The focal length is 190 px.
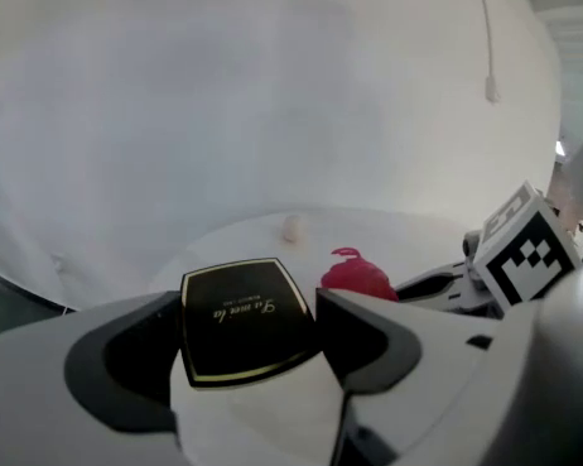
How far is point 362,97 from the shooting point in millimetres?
437

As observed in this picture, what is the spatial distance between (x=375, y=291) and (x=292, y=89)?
455 millimetres

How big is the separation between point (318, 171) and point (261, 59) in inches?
12.69

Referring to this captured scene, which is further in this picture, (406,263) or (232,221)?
(232,221)

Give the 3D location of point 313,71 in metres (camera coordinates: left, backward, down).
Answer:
(-0.075, -0.376, -0.394)

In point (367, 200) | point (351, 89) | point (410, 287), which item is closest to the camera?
point (410, 287)

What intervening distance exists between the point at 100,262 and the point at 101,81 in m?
0.608

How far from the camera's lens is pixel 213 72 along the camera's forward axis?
1.049 feet

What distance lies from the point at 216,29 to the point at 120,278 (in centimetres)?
85.8

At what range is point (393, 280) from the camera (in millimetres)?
326

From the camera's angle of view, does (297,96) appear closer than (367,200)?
Yes

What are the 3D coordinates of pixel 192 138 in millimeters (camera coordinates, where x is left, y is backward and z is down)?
(238, -383, -231)

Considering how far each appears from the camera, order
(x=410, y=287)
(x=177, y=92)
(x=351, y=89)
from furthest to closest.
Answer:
1. (x=351, y=89)
2. (x=177, y=92)
3. (x=410, y=287)

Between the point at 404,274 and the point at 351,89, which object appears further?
the point at 351,89

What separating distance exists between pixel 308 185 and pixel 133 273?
2.186 ft

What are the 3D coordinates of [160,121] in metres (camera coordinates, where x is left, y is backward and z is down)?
(0.313, -0.340, -0.269)

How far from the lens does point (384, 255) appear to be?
0.381 meters

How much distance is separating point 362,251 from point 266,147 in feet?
1.074

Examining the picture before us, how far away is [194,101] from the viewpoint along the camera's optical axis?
1.120 ft

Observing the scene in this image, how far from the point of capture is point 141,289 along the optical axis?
1.874 feet

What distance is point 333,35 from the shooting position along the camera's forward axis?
339 mm

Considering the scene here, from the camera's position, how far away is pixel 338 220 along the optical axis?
480mm

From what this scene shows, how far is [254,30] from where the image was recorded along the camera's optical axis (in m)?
0.292
